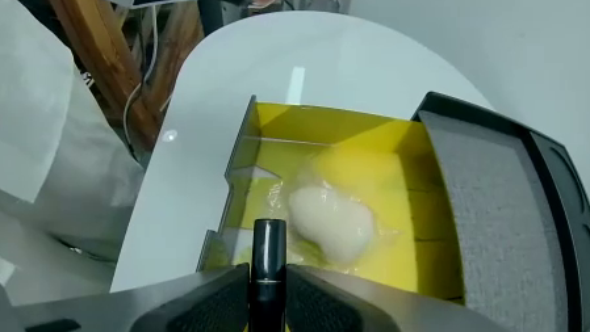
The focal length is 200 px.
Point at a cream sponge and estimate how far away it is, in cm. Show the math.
Location: (330, 218)
Edges: (296, 189), (367, 250)
Apparent size = √((367 - 296)² + (250 - 189)²) = 94 px
Actual size ≈ 5.7 cm
Depth = focal length · actual size / apparent size = 200 · 5.7 / 94 = 12.1 cm
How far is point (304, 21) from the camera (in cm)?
39.5
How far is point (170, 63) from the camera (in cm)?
115.7
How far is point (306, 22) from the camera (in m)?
0.390
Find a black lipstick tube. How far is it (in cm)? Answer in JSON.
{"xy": [268, 248], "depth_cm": 11.7}
